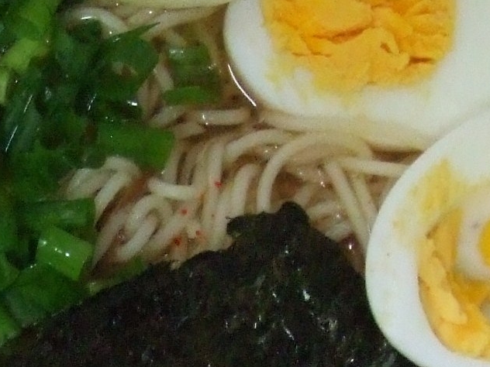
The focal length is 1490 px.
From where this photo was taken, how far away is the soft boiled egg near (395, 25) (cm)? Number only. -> 25.1
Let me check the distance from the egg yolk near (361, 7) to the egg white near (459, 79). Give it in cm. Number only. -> 2.1
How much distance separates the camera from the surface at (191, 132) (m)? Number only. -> 0.263
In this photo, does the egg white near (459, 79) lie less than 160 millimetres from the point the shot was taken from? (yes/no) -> No
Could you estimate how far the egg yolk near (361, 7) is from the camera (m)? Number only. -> 0.250
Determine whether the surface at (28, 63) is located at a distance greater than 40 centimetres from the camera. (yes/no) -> No
